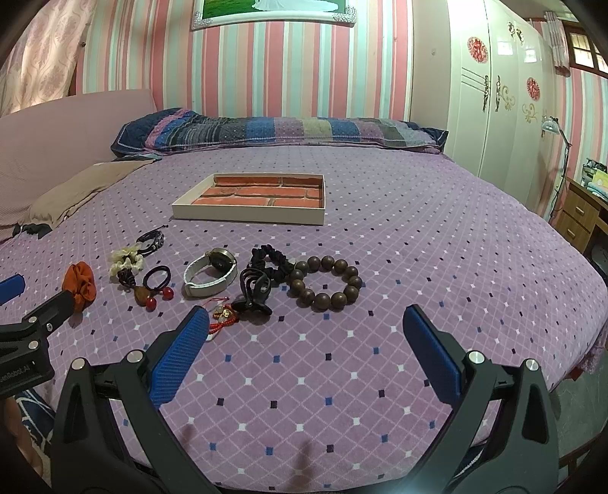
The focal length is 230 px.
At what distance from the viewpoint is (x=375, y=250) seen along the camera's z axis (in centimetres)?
38.3

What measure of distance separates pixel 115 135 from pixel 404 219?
1712 millimetres

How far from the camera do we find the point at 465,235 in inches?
17.04

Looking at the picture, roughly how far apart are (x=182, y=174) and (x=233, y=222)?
50.2cm

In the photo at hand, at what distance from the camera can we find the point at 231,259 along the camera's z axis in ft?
1.013

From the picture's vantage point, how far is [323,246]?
15.35 inches

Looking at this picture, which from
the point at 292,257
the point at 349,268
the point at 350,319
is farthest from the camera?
the point at 292,257

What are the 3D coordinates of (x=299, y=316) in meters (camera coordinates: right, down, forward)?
(-0.005, 0.087, 0.266)

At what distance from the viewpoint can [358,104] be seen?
1.693 m

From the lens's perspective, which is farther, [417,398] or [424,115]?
[424,115]

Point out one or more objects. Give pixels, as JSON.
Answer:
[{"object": "bead bracelet", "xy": [326, 283]}]

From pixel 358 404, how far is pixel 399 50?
2.314 meters

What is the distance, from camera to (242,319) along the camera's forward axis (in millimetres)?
260

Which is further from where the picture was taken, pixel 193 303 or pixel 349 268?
pixel 349 268

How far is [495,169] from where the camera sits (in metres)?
1.352

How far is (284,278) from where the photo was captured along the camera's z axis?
12.26 inches

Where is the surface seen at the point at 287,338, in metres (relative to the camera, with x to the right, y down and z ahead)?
(-0.017, 0.106, 0.242)

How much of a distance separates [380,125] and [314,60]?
0.826 m
